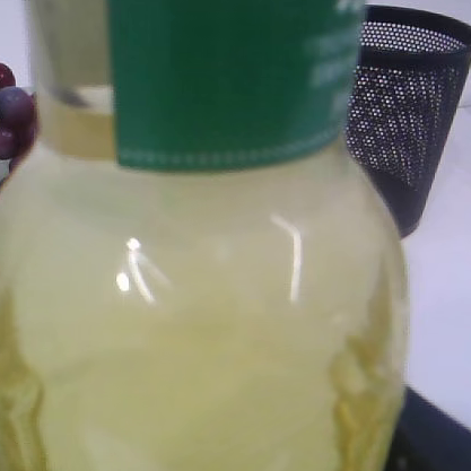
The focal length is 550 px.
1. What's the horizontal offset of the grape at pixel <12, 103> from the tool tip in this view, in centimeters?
7.7cm left.
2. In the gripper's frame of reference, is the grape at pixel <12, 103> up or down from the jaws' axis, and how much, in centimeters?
3.4cm up.
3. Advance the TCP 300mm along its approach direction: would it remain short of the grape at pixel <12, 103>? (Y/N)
N.
